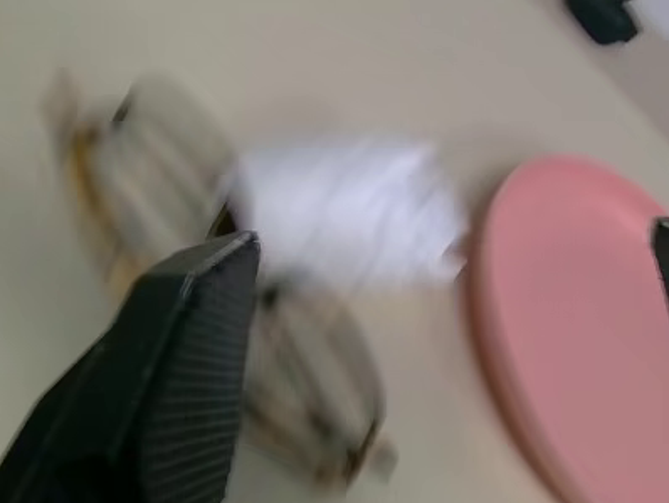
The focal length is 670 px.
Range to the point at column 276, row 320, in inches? Its depth is about 7.8 in.
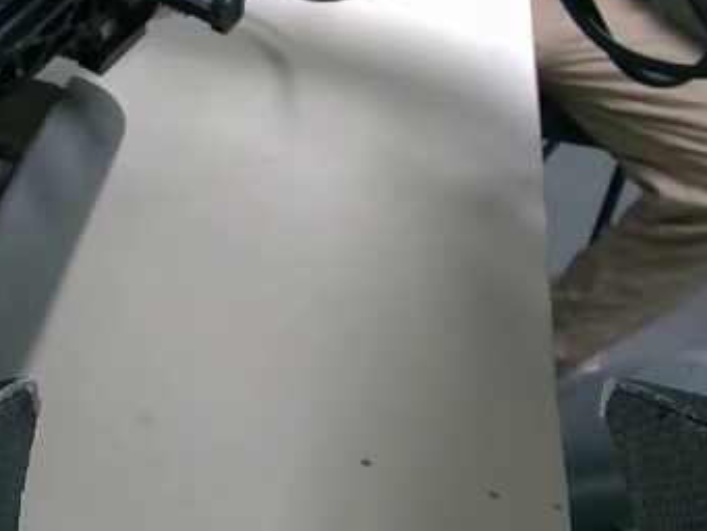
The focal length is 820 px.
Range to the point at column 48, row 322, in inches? Its depth is about 8.4 in.
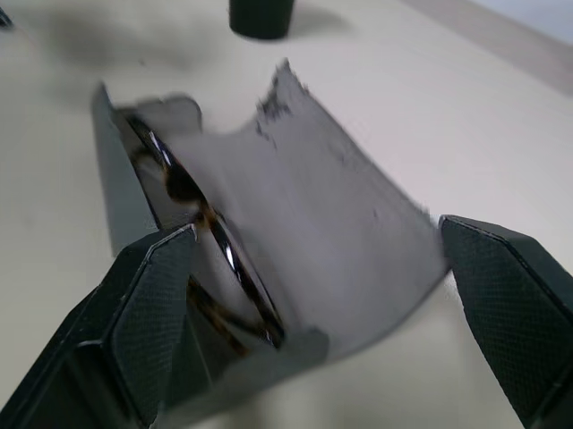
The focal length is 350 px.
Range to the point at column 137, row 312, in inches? Its depth is about 2.5 in.
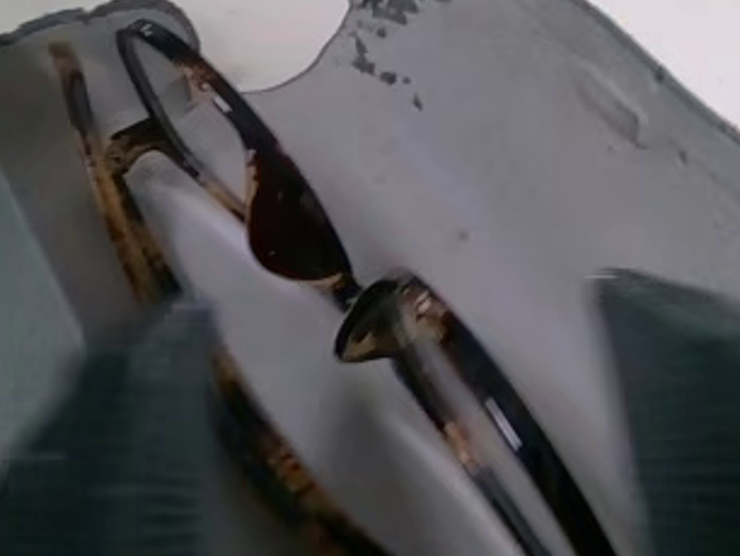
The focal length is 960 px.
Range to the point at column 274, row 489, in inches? Its depth is about 5.6 in.
